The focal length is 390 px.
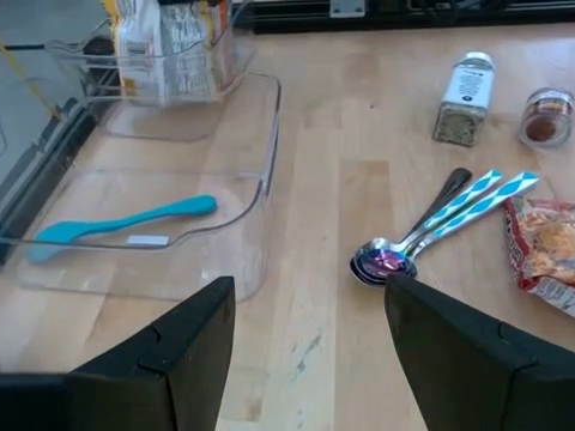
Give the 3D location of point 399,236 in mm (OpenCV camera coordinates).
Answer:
(94, 18, 331)

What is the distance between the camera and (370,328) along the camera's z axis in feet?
0.918

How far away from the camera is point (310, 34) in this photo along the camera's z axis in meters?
0.576

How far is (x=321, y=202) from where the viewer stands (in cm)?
36.1

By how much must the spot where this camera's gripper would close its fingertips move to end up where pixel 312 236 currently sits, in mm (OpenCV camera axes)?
(15, -2, 227)

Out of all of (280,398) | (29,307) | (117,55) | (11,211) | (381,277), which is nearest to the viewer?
(280,398)

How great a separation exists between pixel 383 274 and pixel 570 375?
0.230m

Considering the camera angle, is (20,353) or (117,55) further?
(117,55)

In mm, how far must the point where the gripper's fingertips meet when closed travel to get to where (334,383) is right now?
175

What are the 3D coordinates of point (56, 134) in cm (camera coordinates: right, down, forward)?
(-25.9, -9.1, 42.3)

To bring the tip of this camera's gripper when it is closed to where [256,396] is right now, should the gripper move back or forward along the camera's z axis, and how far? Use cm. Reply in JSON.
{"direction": "forward", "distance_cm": 14.4}

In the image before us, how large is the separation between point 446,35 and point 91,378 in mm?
620

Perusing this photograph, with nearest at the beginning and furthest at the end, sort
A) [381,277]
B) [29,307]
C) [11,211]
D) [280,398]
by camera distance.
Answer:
[280,398] < [381,277] < [29,307] < [11,211]

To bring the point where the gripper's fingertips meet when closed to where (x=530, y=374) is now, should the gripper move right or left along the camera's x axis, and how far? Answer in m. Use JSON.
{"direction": "right", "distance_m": 0.029}

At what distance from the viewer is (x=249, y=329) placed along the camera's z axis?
11.21 inches

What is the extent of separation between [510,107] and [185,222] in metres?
0.369

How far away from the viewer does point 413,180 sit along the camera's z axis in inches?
14.66

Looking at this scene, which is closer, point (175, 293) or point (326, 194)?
point (175, 293)

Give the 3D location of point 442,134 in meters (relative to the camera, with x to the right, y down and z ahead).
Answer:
(0.157, -0.082, 0.399)

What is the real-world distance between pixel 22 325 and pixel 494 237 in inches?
15.29

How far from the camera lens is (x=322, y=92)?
0.478 metres

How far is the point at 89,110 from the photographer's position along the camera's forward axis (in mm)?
465

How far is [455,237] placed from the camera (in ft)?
1.068

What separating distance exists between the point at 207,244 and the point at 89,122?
316mm

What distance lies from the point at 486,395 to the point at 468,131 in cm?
37.0

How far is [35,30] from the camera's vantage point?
2750 mm
